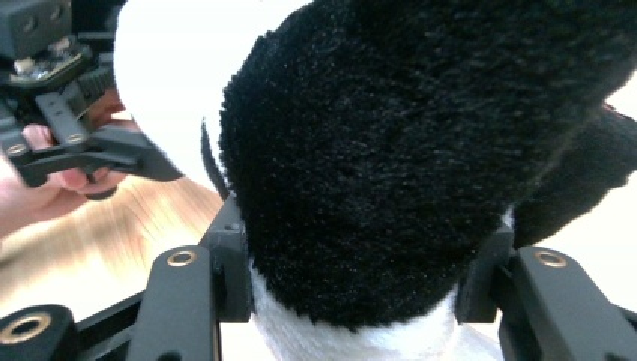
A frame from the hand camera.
How much distance separates the camera from the spot at (496, 280) in cm? A rough figure will do. Return JSON.
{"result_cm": 7}
Estimate depth: the spot at (167, 217). (in cm) A rough figure will do. Return JSON.
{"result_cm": 29}
At what distance from the camera does the spot at (27, 136) appear in cm? A rough figure will do. Return JSON.
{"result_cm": 16}
How far is the spot at (580, 256) from me, looking through this camera in cm? A rough figure will do. Return JSON.
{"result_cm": 18}
Depth estimate for the spot at (83, 292), please. (in cm) A rough figure will do. Return JSON.
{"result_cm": 26}
Which is nearest the camera out of the spot at (89, 230) and the spot at (181, 265)? Return JSON.
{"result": "spot at (181, 265)"}
how far the spot at (580, 256) from the spot at (89, 230)
(in cm) A rough figure will do. Return JSON.
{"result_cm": 38}
